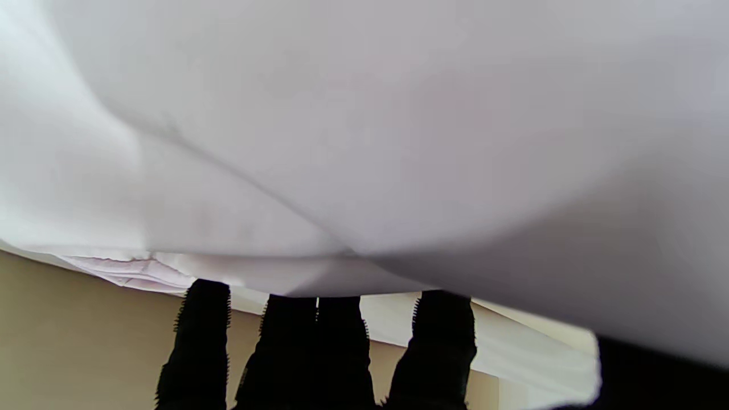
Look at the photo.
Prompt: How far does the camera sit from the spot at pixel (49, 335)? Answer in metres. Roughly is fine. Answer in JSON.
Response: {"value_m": 0.22}

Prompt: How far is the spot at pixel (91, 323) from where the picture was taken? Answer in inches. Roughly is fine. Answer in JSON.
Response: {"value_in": 9}

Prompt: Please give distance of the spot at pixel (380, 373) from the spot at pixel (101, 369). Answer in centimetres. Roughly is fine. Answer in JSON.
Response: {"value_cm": 24}

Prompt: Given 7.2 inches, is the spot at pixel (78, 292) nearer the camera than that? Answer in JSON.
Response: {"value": false}

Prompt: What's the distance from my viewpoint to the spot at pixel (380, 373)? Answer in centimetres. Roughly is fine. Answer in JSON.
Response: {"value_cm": 32}

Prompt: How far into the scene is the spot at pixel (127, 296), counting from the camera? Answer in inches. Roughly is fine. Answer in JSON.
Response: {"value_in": 10}

